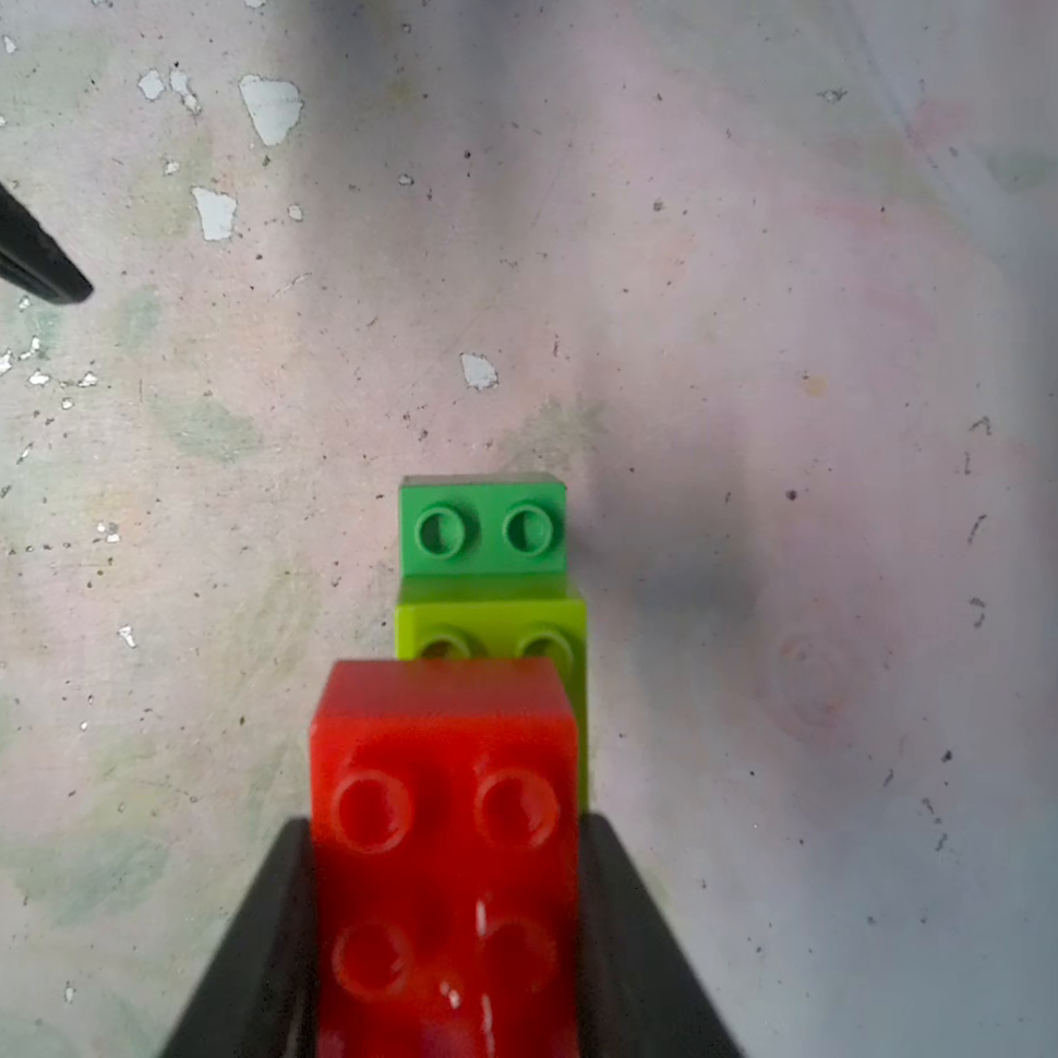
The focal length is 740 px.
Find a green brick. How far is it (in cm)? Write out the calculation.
Pixel: (478, 524)
Edges: (401, 527), (565, 524)
Apparent size = √((565 − 401)² + (527 − 524)²) = 164 px
Real size ≈ 2.6 cm
Depth = focal length × real size / apparent size = 740 × 2.6 / 164 = 11.7 cm
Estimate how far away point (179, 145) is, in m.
0.23
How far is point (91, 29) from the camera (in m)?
0.23
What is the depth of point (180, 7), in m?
0.23
